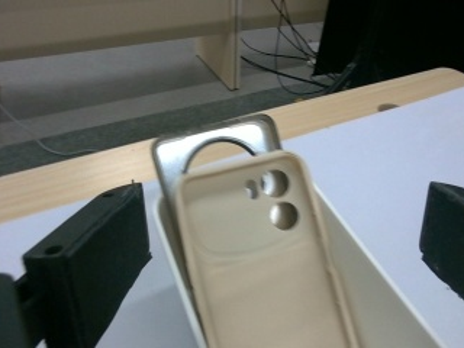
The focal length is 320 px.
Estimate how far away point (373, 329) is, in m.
0.172
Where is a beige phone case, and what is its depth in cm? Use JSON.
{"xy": [268, 297], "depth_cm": 18.3}
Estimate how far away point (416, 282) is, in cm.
25.9
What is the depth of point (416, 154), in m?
0.387
